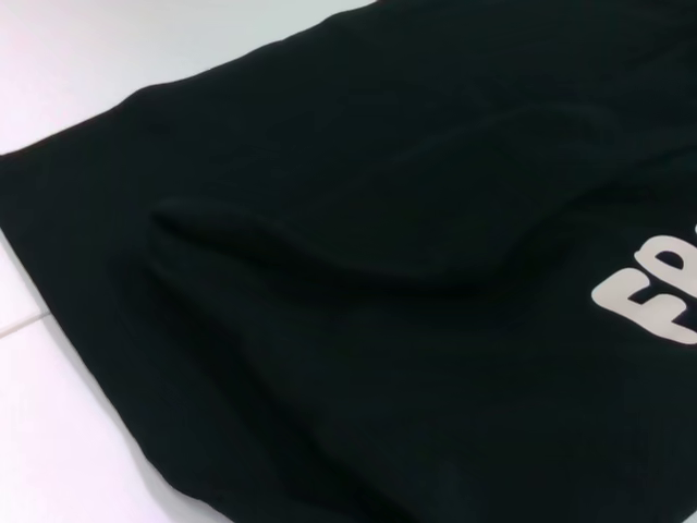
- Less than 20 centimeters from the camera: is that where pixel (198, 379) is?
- nope
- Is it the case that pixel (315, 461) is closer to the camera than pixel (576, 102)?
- yep
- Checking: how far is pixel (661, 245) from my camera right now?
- 34.5 centimeters
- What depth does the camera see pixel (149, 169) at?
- 39.7 centimeters
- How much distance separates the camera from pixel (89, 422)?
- 27.6 centimeters
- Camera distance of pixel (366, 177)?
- 37.9 centimeters
